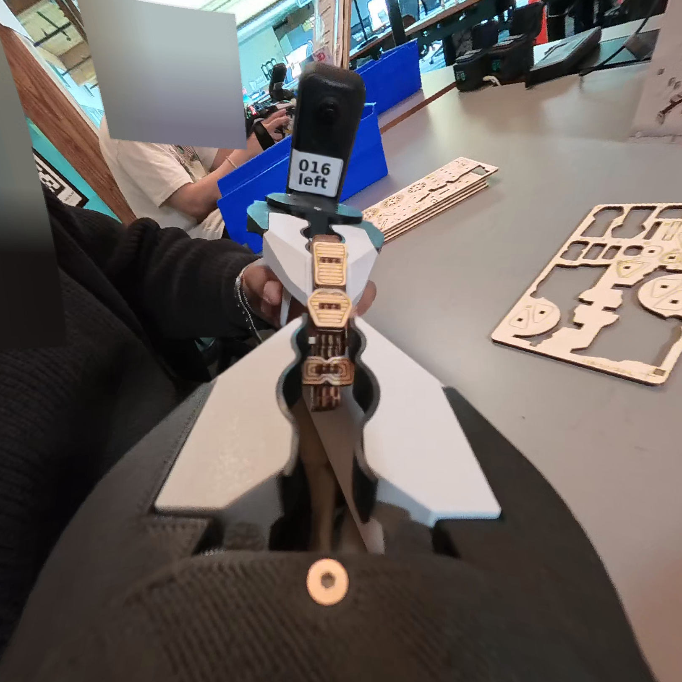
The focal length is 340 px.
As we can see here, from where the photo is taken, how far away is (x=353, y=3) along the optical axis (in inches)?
173.86

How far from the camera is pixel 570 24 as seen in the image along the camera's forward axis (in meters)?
2.003

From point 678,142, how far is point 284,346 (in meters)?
0.413

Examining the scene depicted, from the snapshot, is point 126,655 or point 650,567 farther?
point 650,567

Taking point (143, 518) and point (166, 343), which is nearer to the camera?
point (143, 518)

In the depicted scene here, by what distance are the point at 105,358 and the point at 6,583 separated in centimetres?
14.6

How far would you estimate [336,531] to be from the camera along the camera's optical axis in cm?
19.5

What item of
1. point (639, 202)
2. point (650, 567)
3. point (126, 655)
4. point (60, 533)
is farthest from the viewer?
point (639, 202)

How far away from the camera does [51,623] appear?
0.046 m

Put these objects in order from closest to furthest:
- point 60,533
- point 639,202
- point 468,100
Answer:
point 60,533 → point 639,202 → point 468,100

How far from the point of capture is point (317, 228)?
0.784ft

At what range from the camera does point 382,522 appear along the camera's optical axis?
0.247 ft

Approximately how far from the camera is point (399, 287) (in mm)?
337

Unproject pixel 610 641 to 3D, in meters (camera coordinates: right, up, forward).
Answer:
(0.038, -0.042, 0.048)

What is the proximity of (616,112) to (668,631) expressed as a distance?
19.49 inches

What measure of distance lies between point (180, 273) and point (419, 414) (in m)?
0.347

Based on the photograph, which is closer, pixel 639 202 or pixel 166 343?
pixel 639 202

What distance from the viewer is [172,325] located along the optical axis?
1.238ft

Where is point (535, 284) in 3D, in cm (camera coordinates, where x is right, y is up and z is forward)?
(14.5, 4.2, 26.0)

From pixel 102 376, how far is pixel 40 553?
116 mm

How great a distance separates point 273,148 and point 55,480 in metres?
0.665

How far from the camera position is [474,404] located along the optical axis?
0.213 metres

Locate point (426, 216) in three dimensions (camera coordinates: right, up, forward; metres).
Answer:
(0.101, 0.148, 0.410)
